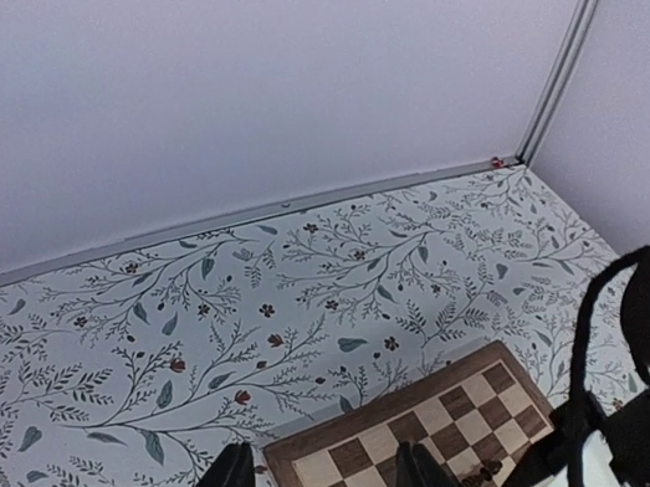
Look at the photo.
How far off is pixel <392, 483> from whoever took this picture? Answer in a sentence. It's about 32.2 cm away.
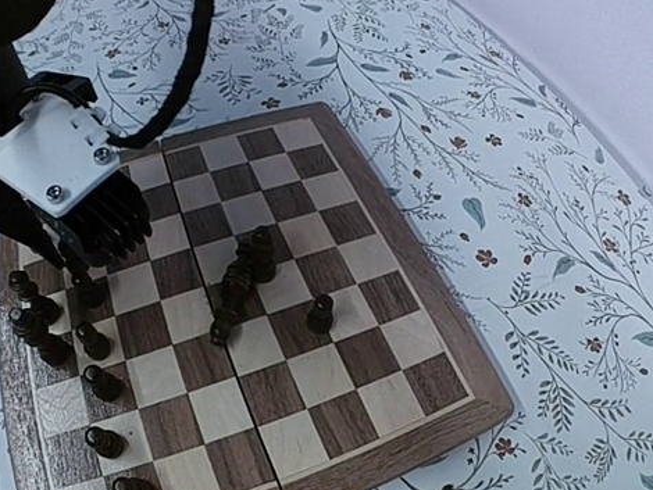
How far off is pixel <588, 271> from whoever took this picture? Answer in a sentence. It's about 34.9 cm away.
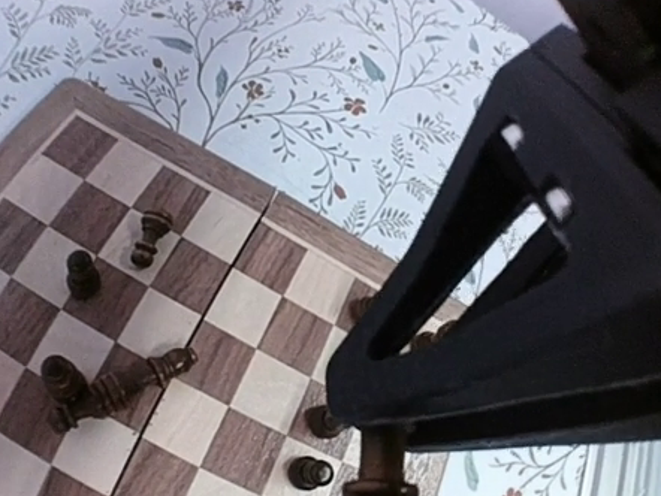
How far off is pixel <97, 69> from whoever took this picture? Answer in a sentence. It's about 29.6 cm away.
